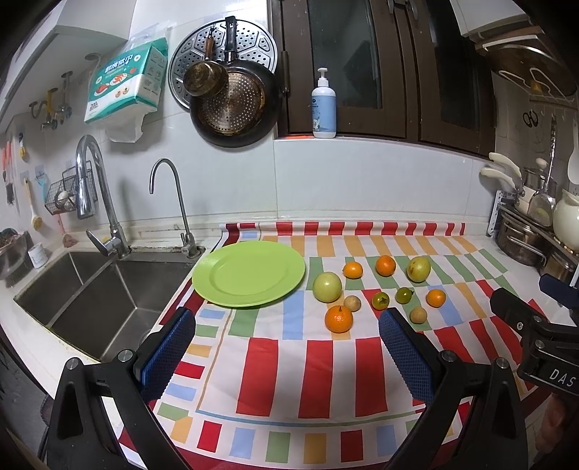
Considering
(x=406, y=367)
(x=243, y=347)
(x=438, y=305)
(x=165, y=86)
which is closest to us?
(x=406, y=367)

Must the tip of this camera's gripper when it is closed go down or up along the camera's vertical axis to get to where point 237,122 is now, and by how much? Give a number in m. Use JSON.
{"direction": "up", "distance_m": 0.317}

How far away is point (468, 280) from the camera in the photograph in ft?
1.18

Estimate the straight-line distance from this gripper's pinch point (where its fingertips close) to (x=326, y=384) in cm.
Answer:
16.8

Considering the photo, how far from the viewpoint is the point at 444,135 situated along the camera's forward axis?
49.1 cm

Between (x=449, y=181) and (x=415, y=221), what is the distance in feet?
0.55

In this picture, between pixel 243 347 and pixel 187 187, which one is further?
pixel 187 187

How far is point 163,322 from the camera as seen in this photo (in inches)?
12.51

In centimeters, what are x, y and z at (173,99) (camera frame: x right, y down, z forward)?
(-30.4, -39.2, 44.3)

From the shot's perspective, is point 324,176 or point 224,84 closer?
point 224,84

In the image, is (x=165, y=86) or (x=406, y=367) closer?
(x=406, y=367)

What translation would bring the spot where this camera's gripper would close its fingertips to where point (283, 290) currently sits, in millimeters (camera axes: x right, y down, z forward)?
(-5, 40, 234)

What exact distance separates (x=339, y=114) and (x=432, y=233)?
0.43 m

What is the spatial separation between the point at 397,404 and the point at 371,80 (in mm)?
707

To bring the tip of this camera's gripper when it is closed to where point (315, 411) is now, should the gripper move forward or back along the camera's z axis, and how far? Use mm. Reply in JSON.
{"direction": "forward", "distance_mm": 63}

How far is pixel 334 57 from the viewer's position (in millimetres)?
438

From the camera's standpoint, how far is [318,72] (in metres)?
0.46

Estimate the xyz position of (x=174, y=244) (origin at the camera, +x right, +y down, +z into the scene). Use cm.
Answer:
(-32.5, -0.5, 58.9)

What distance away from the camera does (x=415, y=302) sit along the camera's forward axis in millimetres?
334

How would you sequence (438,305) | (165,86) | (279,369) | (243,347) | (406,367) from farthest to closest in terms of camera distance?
(165,86), (438,305), (243,347), (279,369), (406,367)

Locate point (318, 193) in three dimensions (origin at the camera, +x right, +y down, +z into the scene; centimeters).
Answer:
(8.3, -13.3, 55.6)

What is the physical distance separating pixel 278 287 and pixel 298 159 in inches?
12.51

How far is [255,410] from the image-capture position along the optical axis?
0.20 m

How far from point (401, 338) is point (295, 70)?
63.4 centimetres

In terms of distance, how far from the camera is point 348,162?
0.51m

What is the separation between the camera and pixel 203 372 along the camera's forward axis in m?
0.24

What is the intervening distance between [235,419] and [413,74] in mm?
840
